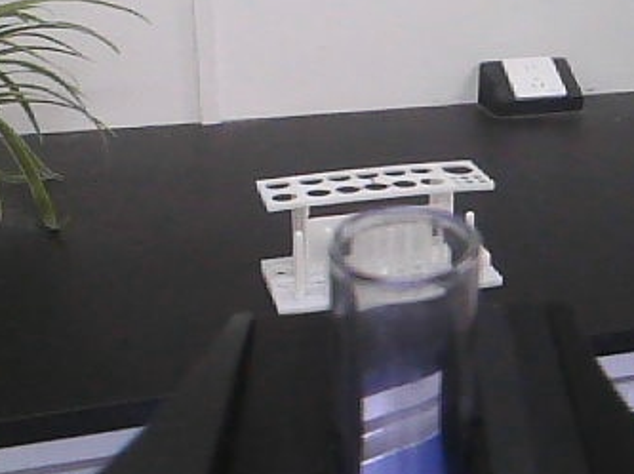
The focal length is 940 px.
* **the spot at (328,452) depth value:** 9.2 cm
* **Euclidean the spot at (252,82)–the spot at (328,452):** 133.9 cm
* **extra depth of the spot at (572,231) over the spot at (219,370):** 89.7 cm
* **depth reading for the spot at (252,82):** 140.4 cm
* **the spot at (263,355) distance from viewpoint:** 10.7 cm
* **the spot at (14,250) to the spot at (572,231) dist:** 58.0 cm
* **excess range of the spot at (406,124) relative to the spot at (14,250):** 38.1 cm
